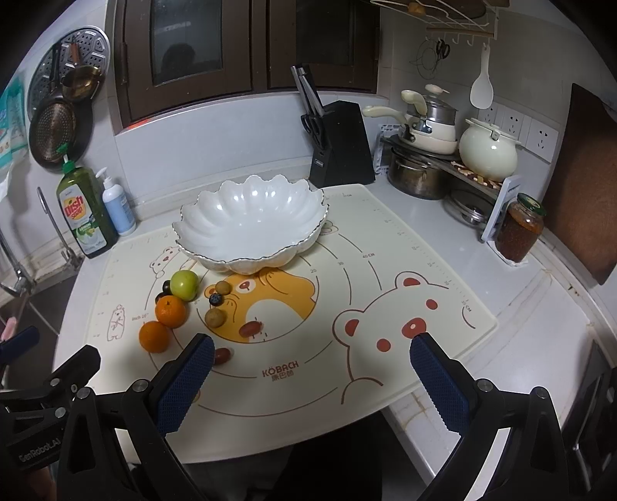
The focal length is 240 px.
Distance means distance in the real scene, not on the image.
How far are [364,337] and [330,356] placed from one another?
5.4cm

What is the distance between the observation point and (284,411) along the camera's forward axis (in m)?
0.229

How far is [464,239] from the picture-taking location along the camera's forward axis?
46.6cm

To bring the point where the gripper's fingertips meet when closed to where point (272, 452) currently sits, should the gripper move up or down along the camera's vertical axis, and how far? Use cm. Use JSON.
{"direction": "down", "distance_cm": 16.4}

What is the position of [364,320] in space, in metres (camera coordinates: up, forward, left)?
(-0.077, 0.320, -0.074)

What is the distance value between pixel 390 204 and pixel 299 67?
0.398m

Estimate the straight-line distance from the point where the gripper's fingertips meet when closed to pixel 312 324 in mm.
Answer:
191

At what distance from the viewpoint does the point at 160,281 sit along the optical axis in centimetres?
36.6

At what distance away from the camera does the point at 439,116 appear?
452mm

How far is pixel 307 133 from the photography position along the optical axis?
585mm

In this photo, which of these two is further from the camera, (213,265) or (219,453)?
(213,265)

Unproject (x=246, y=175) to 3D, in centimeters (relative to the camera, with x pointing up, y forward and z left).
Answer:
(24.0, 59.1, 17.4)

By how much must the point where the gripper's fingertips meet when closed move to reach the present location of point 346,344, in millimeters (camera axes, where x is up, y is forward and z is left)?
(-66, 165, -44)

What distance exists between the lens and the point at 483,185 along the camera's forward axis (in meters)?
0.402

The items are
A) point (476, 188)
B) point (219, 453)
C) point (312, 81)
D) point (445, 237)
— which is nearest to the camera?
point (219, 453)

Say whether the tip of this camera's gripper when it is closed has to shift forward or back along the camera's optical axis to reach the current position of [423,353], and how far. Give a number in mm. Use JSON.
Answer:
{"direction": "back", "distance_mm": 38}

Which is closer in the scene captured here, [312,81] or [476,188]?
[312,81]

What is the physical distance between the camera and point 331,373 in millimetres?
264

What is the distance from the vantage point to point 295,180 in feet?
2.139

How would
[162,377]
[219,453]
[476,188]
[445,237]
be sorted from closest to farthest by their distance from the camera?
[162,377]
[219,453]
[445,237]
[476,188]

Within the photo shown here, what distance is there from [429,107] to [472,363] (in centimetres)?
56.7

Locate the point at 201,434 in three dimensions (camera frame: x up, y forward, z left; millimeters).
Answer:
(-193, 199, 126)

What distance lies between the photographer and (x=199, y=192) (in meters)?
0.556

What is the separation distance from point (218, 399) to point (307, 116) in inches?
22.81

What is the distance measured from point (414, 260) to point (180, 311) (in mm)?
399

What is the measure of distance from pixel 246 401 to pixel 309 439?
85 millimetres
